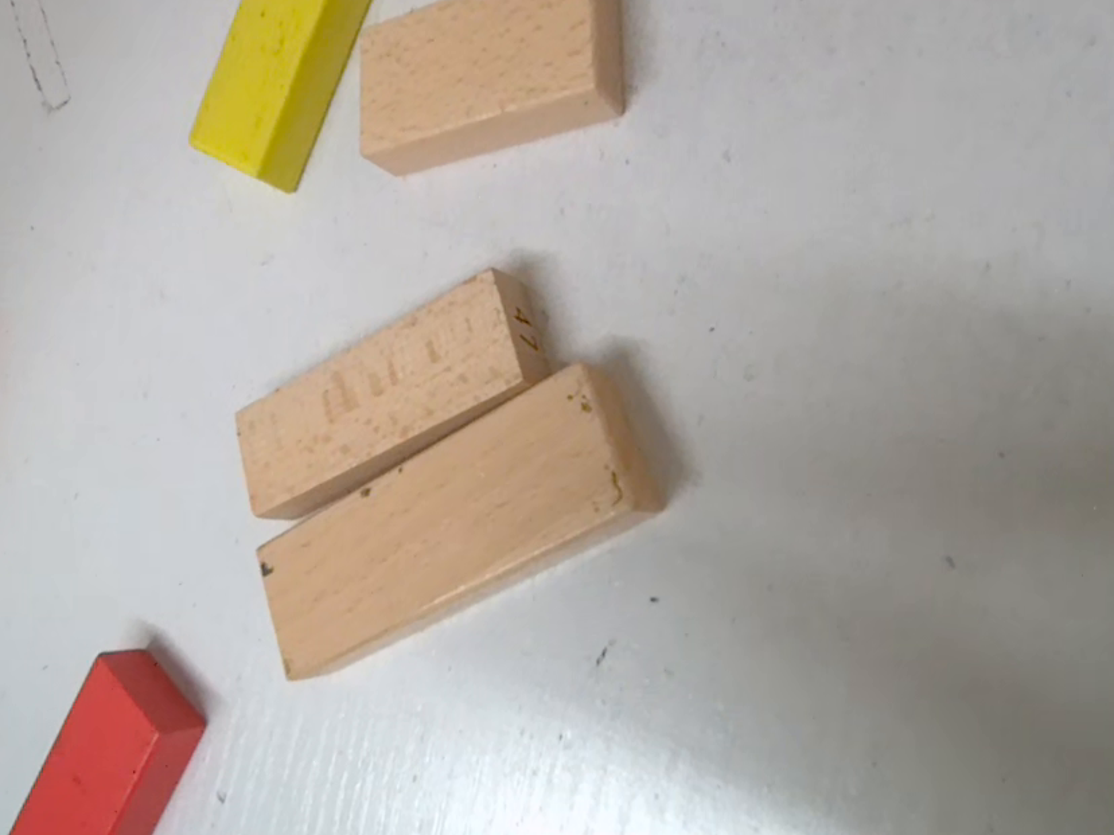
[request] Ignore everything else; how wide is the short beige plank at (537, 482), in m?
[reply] 0.030 m
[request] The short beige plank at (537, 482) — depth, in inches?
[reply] 6.9 in
